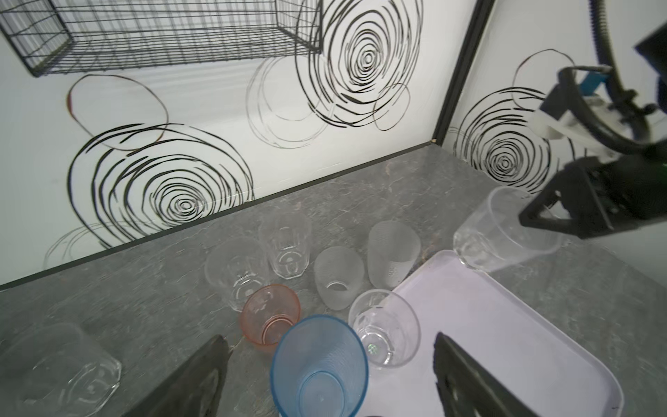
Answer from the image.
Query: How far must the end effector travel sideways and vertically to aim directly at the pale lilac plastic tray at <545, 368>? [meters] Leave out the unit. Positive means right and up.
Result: (0.300, -0.239)
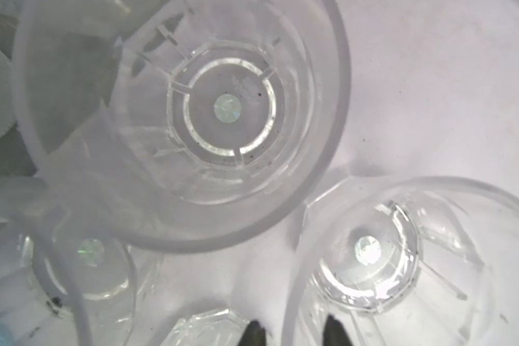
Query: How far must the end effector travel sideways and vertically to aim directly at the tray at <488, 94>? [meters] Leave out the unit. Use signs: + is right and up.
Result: (0.103, 0.023)
